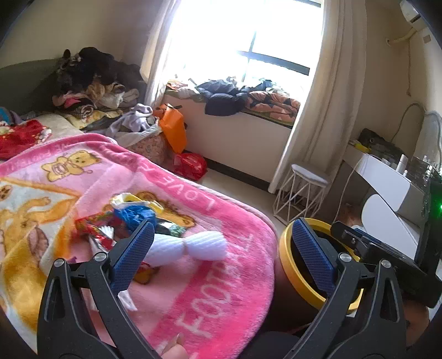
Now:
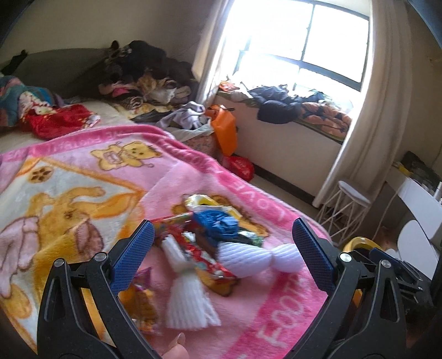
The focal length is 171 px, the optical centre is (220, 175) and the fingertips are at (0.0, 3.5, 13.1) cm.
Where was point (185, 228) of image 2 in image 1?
[109, 223]
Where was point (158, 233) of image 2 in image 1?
[85, 230]
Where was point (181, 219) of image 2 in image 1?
[104, 216]
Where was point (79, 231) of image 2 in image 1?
[31, 236]
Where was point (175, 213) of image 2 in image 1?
[103, 211]
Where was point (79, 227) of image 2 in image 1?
[30, 233]
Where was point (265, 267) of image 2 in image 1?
[178, 255]
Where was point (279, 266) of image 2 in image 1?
[195, 254]
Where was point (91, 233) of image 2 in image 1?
[39, 236]
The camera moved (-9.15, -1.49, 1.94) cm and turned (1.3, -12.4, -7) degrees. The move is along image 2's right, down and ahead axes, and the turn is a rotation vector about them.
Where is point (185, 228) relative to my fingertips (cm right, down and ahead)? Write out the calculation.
In image 1: (109, 223)
Lens distortion: too large to triangulate
Estimated depth ≈ 25.9 cm
Right of the camera ≈ -5.6 cm
Down from the camera ≈ 8.4 cm
Offset = (right, down, depth) - fingertips = (-5.6, 8.4, 25.9) - (0.0, 3.5, 13.1) = (-5.6, 4.9, 12.8) cm
Would closing now pinch that exact spot? no
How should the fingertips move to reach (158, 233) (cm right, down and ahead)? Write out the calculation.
In image 1: (85, 230)
Lens distortion: too large to triangulate
Estimated depth ≈ 22.4 cm
Right of the camera ≈ -8.9 cm
Down from the camera ≈ 8.3 cm
Offset = (right, down, depth) - fingertips = (-8.9, 8.3, 22.4) - (0.0, 3.5, 13.1) = (-8.9, 4.8, 9.3) cm
Would closing now pinch that exact spot? no
